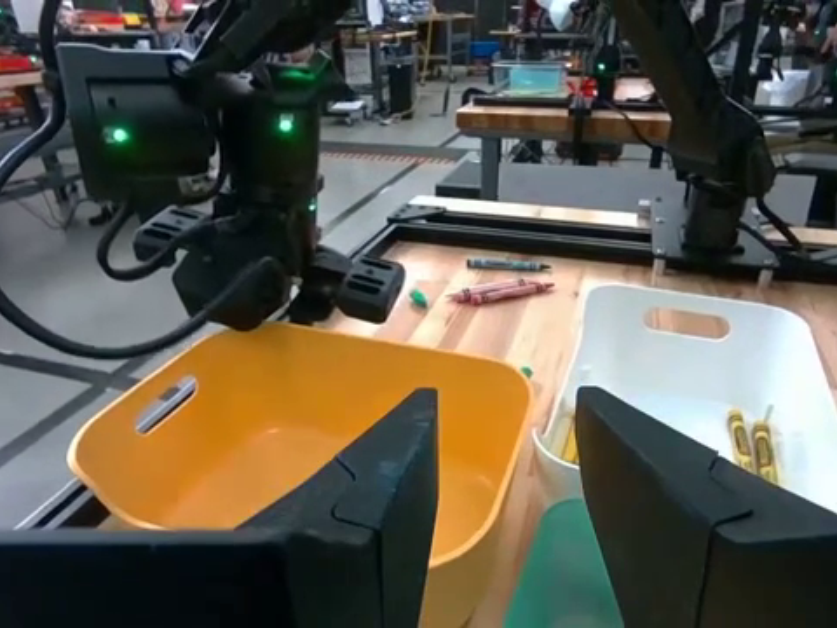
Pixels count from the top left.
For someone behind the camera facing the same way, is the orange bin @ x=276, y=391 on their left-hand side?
yes
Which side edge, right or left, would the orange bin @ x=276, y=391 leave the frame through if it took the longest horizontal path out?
right
